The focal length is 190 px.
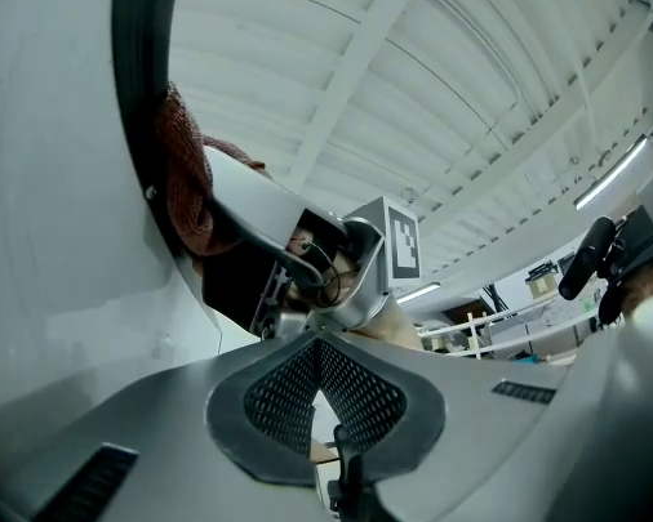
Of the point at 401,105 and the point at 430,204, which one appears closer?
the point at 401,105

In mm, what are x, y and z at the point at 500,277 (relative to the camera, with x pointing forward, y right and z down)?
(2918, 3157, 412)

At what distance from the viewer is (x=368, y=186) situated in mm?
1550

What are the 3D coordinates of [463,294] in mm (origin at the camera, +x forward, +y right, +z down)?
(3533, 2778, 755)

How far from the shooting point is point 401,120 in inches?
39.47

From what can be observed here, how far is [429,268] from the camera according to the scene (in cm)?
333.5

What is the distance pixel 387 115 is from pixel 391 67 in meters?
0.298

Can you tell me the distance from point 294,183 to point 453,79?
4.347ft

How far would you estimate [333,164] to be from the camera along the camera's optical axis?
1339mm

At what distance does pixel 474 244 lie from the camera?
2.565 m

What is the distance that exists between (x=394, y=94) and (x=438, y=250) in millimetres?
2383

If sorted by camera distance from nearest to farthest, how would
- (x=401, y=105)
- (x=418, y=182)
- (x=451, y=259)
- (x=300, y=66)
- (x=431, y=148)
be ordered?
(x=300, y=66) → (x=401, y=105) → (x=431, y=148) → (x=418, y=182) → (x=451, y=259)

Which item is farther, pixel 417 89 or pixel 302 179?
pixel 302 179

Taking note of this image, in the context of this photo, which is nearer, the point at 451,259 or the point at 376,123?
the point at 376,123

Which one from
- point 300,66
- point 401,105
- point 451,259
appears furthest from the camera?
point 451,259

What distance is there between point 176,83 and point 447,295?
16.046ft

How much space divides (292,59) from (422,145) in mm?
1024

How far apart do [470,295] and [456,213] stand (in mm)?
3880

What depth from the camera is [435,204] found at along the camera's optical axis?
1.758 m

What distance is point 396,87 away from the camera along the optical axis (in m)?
0.806

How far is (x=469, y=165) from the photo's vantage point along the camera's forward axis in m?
1.300

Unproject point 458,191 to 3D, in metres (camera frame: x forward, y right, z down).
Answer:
(1.584, 1.281, -0.632)

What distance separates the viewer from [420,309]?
4.705 m
